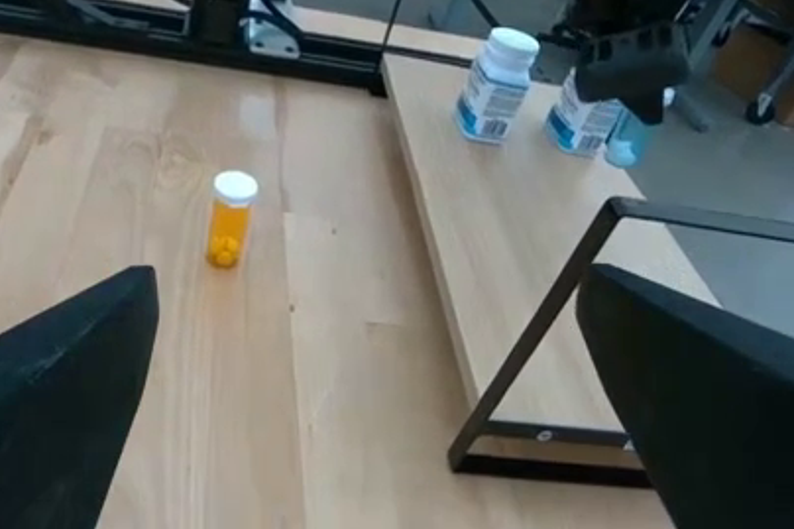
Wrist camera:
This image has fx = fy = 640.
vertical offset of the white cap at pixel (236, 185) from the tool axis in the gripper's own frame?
For the arm to point straight at the white cap at pixel (236, 185), its up/down shift in the gripper frame is 8.1 cm down.

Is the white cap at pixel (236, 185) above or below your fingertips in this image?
The white cap at pixel (236, 185) appears above the fingertips in the image.

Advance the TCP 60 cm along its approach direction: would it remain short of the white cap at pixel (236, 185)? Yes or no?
No.

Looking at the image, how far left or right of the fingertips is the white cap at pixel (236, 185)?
For the white cap at pixel (236, 185): 5.2 cm left.

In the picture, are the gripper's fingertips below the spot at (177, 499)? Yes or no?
No.

